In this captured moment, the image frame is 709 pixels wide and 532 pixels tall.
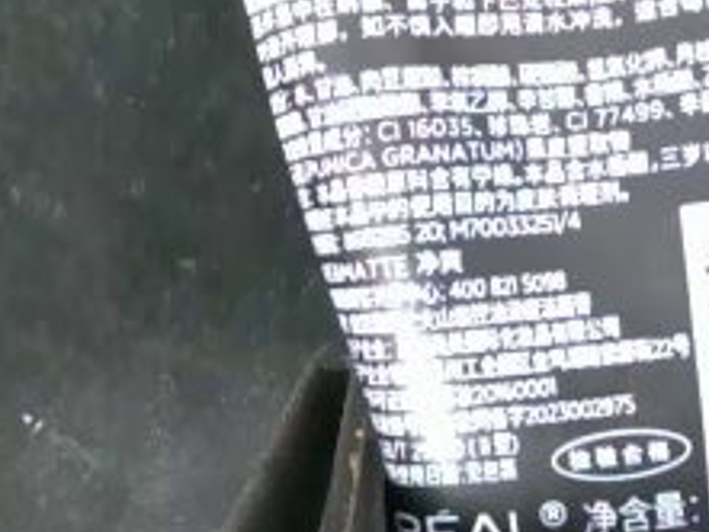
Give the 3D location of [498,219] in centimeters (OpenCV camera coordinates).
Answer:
(1.3, -0.4, 8.8)

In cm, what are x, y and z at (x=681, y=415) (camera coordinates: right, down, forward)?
(2.8, 1.3, 8.6)

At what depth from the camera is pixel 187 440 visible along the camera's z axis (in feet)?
0.402

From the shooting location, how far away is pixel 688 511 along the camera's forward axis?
0.280ft

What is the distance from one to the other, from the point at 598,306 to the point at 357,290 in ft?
0.070

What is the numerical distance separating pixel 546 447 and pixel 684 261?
0.78 inches

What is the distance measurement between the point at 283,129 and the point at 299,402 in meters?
0.027

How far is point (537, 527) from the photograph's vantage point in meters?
0.087

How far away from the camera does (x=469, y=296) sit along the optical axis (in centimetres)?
8.9

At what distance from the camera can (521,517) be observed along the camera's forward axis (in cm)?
8.7

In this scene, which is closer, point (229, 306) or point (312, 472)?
point (312, 472)

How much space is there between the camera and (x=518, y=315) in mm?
88

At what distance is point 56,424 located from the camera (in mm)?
123

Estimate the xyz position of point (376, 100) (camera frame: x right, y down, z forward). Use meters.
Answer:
(0.002, -0.014, 0.091)

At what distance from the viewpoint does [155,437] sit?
12.3 centimetres

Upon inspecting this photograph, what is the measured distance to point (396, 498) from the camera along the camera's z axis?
9.4 centimetres
